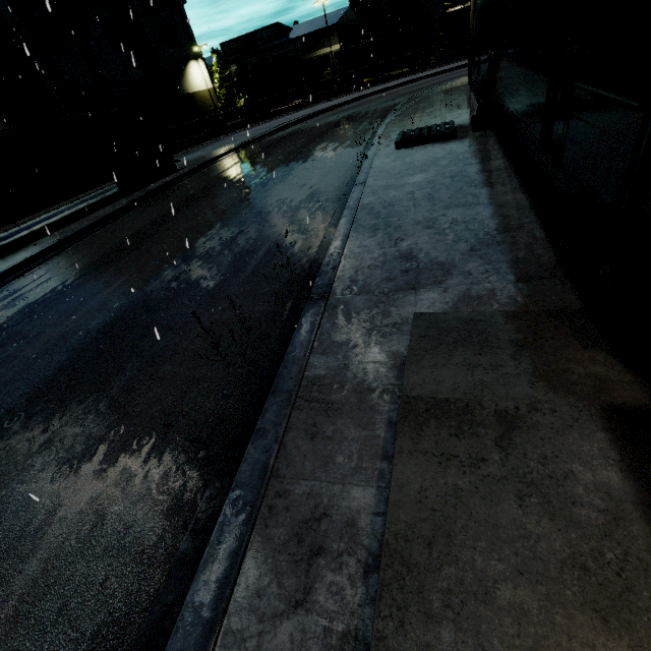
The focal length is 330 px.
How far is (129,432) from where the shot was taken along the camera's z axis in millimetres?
4027

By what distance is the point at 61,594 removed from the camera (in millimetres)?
2744

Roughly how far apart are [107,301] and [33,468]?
4.39 meters

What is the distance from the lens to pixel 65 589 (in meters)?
2.77

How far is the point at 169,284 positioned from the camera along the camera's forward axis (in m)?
7.36

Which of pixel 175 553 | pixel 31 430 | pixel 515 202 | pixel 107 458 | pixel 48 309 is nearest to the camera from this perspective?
pixel 175 553

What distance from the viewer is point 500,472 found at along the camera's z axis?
7.31ft

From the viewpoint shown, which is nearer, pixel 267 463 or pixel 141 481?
pixel 267 463

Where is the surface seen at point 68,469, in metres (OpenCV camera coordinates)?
(-3.00, 1.68, 3.80)

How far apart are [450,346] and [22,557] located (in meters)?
4.62

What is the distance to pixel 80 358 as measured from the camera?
5.70 meters

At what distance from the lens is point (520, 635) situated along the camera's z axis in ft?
5.33

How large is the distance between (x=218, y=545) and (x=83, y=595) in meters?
1.33

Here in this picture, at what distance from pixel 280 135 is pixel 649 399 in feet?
88.8

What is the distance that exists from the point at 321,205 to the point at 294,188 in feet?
9.15

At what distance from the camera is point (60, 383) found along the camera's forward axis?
5230 mm

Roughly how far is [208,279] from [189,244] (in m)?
2.82

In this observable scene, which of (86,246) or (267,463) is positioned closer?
(267,463)

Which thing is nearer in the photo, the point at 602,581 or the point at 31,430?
the point at 602,581

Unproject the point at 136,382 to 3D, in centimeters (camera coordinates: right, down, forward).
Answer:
(-277, 84, 479)

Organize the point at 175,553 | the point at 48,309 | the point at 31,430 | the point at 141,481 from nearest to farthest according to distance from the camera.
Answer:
the point at 175,553, the point at 141,481, the point at 31,430, the point at 48,309

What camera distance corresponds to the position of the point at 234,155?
21.9m

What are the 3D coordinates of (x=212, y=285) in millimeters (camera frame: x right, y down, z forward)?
(-2370, -839, 6801)
